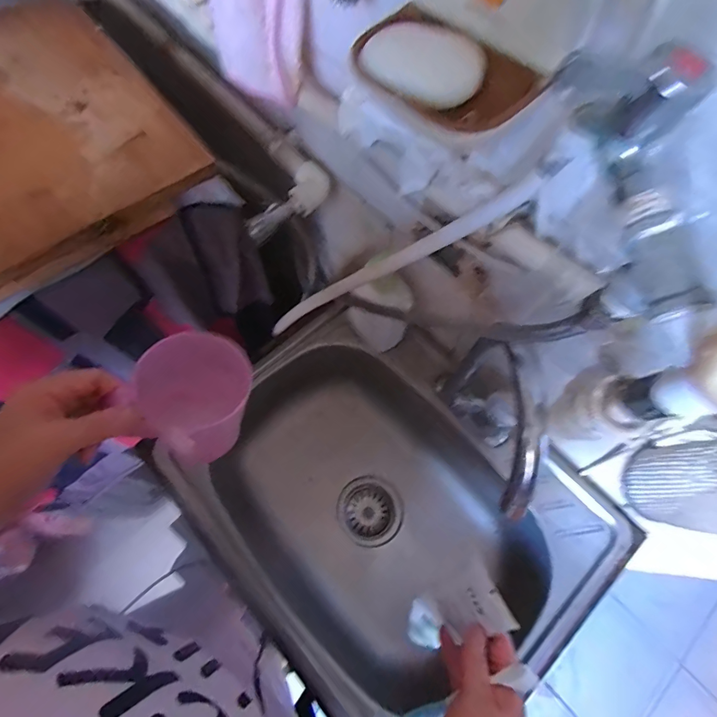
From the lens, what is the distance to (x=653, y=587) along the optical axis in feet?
3.613

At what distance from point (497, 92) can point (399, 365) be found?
0.410 m

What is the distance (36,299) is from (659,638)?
1502 millimetres

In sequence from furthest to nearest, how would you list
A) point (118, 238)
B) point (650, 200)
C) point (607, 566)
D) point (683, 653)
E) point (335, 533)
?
point (683, 653) > point (335, 533) > point (607, 566) > point (118, 238) > point (650, 200)

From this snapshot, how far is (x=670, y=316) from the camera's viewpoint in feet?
0.613

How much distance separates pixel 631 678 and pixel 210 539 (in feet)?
3.824

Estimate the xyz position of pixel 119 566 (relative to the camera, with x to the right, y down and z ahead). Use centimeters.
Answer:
(-63.8, 55.5, 109.3)

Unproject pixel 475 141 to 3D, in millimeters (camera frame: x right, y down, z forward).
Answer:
(101, -187, 353)

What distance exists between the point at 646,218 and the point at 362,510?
0.596 metres

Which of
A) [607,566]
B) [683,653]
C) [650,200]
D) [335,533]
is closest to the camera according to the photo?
[650,200]

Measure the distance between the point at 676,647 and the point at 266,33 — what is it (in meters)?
1.531

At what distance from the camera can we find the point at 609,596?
1112mm

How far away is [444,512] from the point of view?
0.656m

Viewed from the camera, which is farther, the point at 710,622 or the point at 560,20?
the point at 710,622

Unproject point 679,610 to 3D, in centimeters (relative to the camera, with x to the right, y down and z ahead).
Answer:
(83.8, 65.7, 106.9)

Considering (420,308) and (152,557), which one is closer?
(420,308)

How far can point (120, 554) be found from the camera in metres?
1.091

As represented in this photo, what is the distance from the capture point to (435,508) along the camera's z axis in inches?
26.09

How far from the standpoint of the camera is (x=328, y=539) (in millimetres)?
693

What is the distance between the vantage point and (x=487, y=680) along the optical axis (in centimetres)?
32.8

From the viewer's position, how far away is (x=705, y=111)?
21.5cm

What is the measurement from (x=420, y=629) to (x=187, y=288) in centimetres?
50.3
